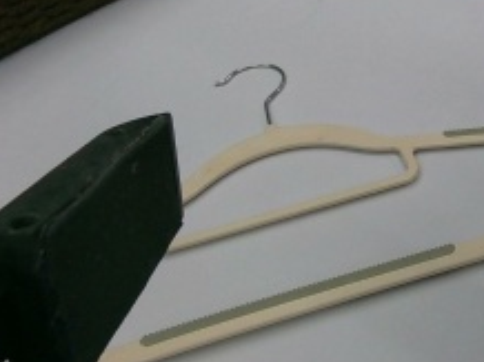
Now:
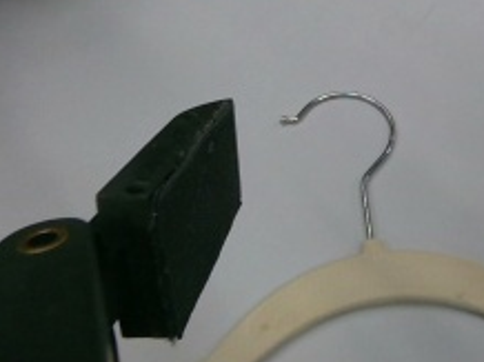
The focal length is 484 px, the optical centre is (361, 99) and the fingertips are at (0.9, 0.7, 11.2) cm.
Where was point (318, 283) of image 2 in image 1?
[240, 148]
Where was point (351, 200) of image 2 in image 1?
[259, 113]
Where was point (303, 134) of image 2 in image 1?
[228, 89]
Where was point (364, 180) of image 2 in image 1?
[266, 103]
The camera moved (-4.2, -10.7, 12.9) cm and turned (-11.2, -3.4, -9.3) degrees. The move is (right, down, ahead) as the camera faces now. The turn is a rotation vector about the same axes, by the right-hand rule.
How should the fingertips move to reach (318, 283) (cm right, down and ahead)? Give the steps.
Match in image 1: (240, 148)
Lens distortion: small
Corrected for the turn = (240, 148) rotated by (11.2, 3.4, 9.3) degrees = (271, 36)
Shift in y = 36 - 283 = -247 px
Pixels from centre = 36 - 99 = -63 px
Depth = (focal length × move down - pixels from centre × move ahead) / shift = (484 × (-10.7) - (-63) × 12.9) / (-247) = (-5178.8 - (-812.7)) / (-247) = -4366.1 / (-247) = 17.7 cm
Right of the camera = (x - centre x) × depth / focal length = (318 - 361) × 17.7 / 484 = -1.6 cm
Down from the camera = (y - centre y) × depth / focal length = (283 - 99) × 17.7 / 484 = 6.7 cm
From the fingertips = (right, down, depth) - fingertips = (-1.6, 6.7, 17.7) - (0.9, 0.7, 11.2) = (-2.5, 6.0, 6.5) cm
Is that point where the fingertips would close? no
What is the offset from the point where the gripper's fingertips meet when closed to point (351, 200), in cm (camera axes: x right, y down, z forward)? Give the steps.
Match in image 1: (259, 113)
Lens distortion: small
Corrected for the turn = (259, 113) rotated by (11.2, 3.4, 9.3) degrees = (294, 4)
Shift in y = 4 - 200 = -196 px
Pixels from centre = 4 - 99 = -95 px
Depth = (focal length × move down - pixels from centre × move ahead) / shift = (484 × (-10.7) - (-95) × 12.9) / (-196) = (-5178.8 - (-1225.5)) / (-196) = -3953.3 / (-196) = 20.2 cm
Right of the camera = (x - centre x) × depth / focal length = (351 - 361) × 20.2 / 484 = -0.4 cm
Down from the camera = (y - centre y) × depth / focal length = (200 - 99) × 20.2 / 484 = 4.2 cm
From the fingertips = (right, down, depth) - fingertips = (-0.4, 4.2, 20.2) - (0.9, 0.7, 11.2) = (-1.3, 3.5, 9.0) cm
Is that point where the fingertips would close? no
